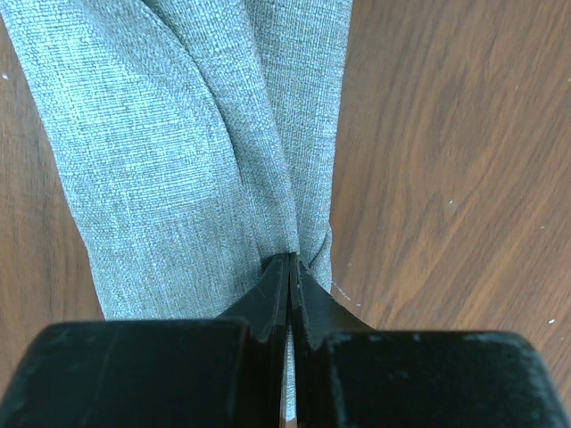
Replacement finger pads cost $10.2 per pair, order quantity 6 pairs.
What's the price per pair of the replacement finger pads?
They cost $10.2 per pair.
Depth estimate for the napkin at column 161, row 152, please.
11.4 cm, roughly.
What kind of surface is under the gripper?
It's a brown wood-grain surface, like a tabletop, with a few small specks on it.
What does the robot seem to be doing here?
It seems to be handling or folding a piece of cloth.
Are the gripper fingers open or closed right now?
The fingertips look closed, meeting at the middle of the frame.
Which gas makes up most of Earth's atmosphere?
Nitrogen
